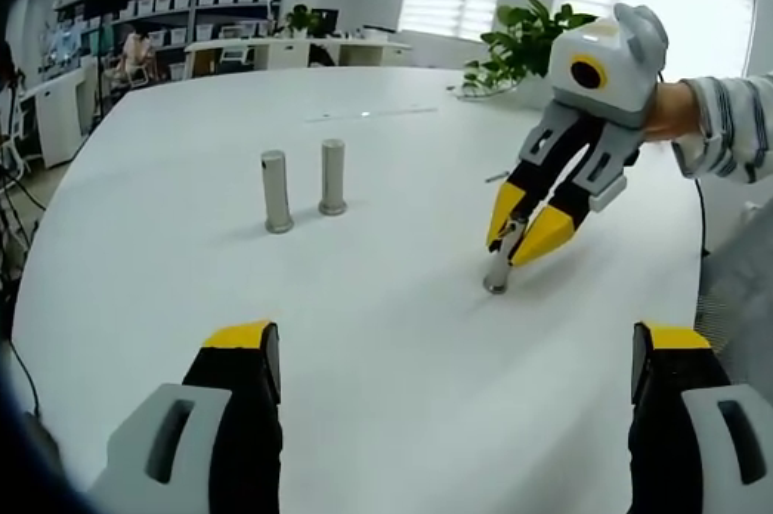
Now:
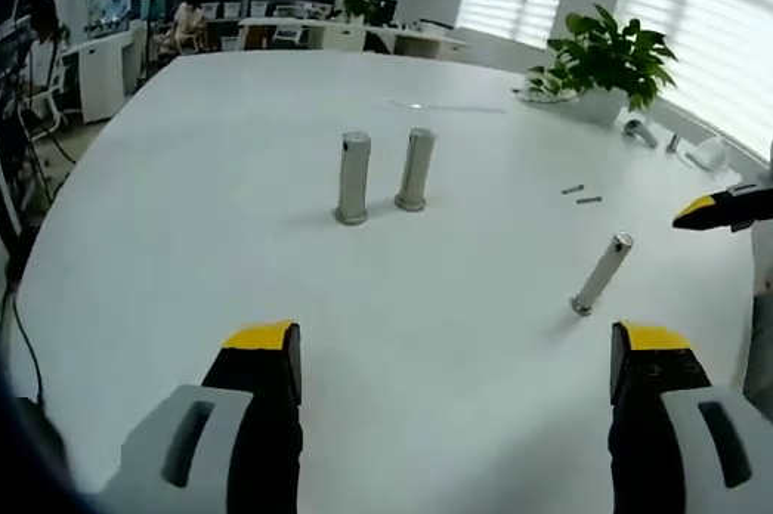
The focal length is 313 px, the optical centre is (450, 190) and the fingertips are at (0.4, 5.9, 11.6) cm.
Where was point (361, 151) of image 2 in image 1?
[277, 167]
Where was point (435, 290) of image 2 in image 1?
[354, 283]
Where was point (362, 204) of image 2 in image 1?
[287, 214]
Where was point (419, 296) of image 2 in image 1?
[339, 289]
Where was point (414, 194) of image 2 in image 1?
[334, 199]
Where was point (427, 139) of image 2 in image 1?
[338, 149]
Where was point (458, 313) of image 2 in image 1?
[376, 302]
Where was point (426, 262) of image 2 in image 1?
[346, 259]
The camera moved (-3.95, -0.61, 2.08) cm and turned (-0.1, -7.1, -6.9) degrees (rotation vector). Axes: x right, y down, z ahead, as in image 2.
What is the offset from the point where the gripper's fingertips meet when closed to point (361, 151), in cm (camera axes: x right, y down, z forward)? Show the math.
Same point in image 1: (277, 167)
Lens distortion: too large to triangulate
Depth ~ 19.6 cm
Right of the camera ~ -5.8 cm
Down from the camera ~ -2.5 cm
From the fingertips = (right, down, depth) - fingertips = (-5.8, -2.5, 19.6) - (0.4, 5.9, 11.6) = (-6.2, -8.4, 8.0) cm
Between the fingers? no
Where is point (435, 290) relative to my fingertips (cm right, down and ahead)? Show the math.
Same point in image 1: (354, 283)
Lens distortion: too large to triangulate
Depth ~ 18.6 cm
Right of the camera ~ -0.9 cm
Down from the camera ~ 6.2 cm
From the fingertips = (right, down, depth) - fingertips = (-0.9, 6.2, 18.6) - (0.4, 5.9, 11.6) = (-1.3, 0.3, 7.0) cm
Between the fingers? no
